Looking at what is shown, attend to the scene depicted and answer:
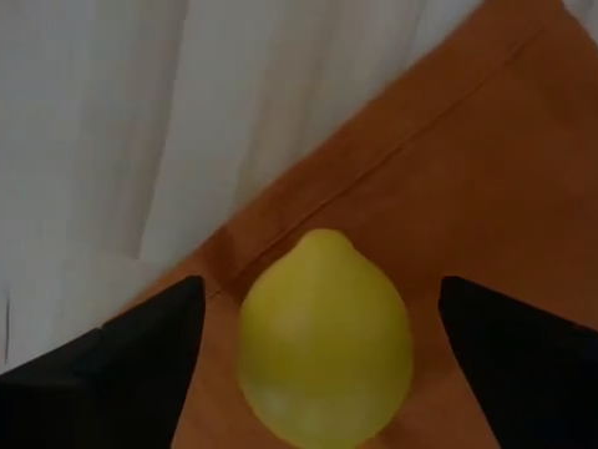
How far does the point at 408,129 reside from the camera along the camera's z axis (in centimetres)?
10.2

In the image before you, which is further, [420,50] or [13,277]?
[13,277]

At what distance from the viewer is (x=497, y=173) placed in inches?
4.08

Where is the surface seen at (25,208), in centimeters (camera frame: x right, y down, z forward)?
(-8.2, -0.5, 11.8)

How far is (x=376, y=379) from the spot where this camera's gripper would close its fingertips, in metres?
0.028

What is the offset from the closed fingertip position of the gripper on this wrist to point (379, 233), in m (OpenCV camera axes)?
(0.015, -0.018, 0.000)

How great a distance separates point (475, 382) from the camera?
92 millimetres

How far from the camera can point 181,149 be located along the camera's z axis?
111mm

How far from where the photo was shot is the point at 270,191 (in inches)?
4.30

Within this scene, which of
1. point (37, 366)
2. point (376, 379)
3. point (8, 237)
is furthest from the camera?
point (8, 237)

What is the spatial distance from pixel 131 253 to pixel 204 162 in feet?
0.120

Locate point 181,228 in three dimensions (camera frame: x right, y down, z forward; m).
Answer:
(-0.034, 0.001, 0.117)

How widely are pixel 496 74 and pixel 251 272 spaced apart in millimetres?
80

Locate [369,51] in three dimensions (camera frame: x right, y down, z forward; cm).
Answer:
(1.8, -4.3, 10.1)

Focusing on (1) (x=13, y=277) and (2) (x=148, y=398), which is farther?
(1) (x=13, y=277)

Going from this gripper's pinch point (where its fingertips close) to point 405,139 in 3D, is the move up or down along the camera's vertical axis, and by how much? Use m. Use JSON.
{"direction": "up", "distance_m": 0.042}

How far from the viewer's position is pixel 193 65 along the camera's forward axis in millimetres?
104

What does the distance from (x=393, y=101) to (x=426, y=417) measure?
0.094 metres

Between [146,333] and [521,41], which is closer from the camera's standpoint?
[146,333]

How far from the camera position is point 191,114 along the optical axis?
108mm

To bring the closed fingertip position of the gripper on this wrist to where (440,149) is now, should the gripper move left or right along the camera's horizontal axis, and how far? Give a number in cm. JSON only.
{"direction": "right", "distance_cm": 2.9}

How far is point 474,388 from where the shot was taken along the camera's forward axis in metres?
0.093

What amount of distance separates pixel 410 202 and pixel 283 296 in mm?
44

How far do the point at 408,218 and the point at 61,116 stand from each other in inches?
3.90

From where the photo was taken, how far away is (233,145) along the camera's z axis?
0.109 metres

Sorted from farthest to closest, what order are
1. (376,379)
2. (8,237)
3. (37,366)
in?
(8,237) → (376,379) → (37,366)
